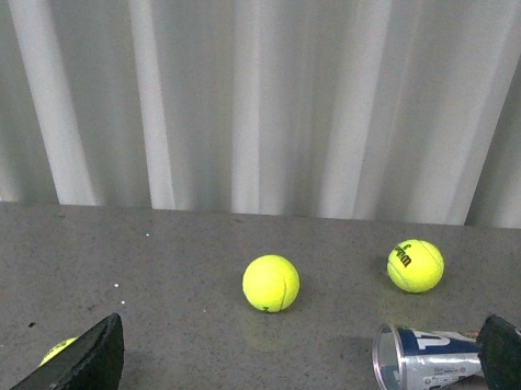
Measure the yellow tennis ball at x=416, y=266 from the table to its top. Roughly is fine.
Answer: 6 cm
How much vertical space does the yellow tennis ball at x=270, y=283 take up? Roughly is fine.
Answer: 6 cm
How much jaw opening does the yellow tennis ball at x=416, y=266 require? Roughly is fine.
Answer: 7 cm
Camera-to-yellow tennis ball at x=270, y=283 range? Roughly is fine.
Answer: 50 cm
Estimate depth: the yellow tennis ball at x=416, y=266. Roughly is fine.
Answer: 54 cm
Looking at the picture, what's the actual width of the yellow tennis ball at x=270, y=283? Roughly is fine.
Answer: 7 cm
